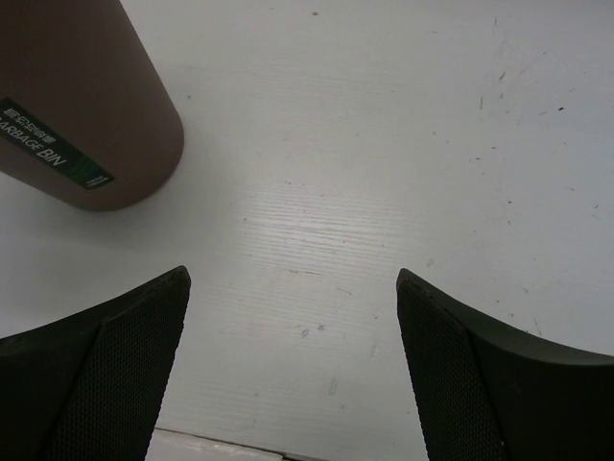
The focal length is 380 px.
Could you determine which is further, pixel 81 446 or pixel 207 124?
pixel 207 124

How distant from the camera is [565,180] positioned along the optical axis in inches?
14.72

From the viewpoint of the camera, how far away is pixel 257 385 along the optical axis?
0.330 meters

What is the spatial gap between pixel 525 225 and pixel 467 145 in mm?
100

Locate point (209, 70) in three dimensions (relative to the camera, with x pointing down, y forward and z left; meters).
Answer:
(-0.196, 0.442, 0.116)

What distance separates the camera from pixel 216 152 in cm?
40.6

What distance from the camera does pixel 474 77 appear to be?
1.373 ft

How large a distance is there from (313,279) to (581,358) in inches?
11.59

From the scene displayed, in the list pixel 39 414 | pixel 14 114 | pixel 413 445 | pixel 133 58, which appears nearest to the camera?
pixel 39 414

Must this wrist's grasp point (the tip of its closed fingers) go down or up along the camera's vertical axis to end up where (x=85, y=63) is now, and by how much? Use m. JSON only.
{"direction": "up", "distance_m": 0.128}

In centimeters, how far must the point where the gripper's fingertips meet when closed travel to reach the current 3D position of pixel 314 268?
21.1

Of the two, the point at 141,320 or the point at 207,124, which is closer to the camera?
the point at 141,320

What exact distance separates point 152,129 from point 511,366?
34.4cm

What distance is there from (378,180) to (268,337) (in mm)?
190

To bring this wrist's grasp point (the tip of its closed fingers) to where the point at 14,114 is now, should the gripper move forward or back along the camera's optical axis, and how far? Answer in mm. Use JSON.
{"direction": "forward", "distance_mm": 82}

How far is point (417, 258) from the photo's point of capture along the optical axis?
1.171 ft

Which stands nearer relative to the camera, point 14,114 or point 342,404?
point 14,114

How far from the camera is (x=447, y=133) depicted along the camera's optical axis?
39.8cm

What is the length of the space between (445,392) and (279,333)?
0.259m

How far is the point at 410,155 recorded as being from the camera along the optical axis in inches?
15.44

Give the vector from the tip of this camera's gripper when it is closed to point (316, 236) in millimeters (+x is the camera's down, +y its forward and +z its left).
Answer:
(-16, 220, -15)

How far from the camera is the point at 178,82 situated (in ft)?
1.441

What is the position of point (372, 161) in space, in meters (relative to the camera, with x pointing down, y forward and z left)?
(-0.078, 0.392, -0.068)

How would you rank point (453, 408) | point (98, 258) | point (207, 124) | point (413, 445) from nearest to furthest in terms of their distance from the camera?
point (453, 408), point (413, 445), point (98, 258), point (207, 124)

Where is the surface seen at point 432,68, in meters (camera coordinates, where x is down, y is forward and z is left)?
(-0.191, 0.426, -0.142)

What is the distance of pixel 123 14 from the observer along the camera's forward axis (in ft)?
0.881

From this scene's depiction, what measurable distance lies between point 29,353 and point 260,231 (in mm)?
309
